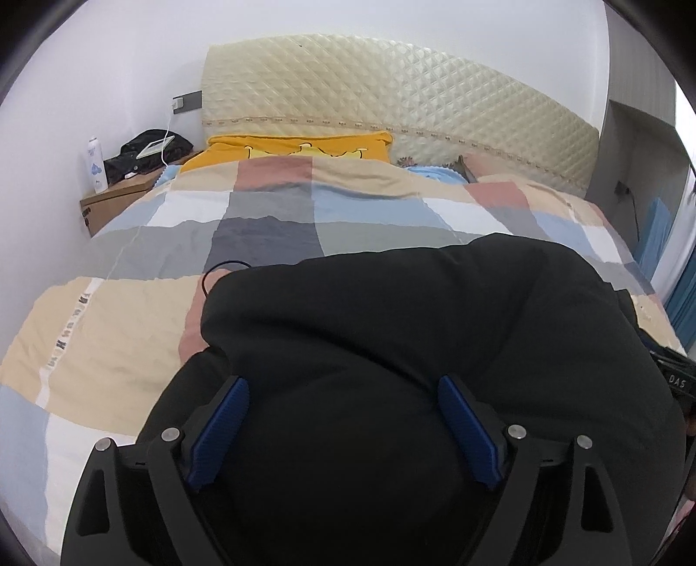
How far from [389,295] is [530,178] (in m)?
1.196

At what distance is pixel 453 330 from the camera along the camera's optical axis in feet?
0.392

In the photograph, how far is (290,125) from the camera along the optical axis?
78.0 cm

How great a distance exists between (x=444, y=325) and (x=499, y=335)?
1.31 inches

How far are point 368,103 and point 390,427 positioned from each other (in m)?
0.989

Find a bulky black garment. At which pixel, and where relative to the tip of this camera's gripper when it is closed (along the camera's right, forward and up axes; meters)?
(413,348), offset (0.031, -0.015, 0.014)

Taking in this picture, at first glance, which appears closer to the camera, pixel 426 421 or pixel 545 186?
pixel 426 421

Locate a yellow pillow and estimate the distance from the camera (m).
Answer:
(300, 148), 0.666 m

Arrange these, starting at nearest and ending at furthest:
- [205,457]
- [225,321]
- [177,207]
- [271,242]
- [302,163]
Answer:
[205,457], [225,321], [271,242], [177,207], [302,163]

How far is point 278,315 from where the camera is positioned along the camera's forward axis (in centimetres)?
12.1

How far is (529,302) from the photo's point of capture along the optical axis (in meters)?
0.124

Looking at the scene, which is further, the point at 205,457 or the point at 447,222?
the point at 447,222

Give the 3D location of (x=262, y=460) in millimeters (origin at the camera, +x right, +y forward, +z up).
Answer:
(-31, 87, -60)

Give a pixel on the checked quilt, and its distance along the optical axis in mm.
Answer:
(270, 227), 429 mm

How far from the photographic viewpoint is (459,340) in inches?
4.68

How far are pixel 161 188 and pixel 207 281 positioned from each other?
1.589ft

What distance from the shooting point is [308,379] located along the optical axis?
11.1 centimetres

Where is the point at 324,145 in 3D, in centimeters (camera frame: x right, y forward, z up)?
(-6.0, 69.3, 47.0)

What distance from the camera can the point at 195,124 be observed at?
84.5 centimetres

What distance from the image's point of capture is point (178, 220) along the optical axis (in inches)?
17.05
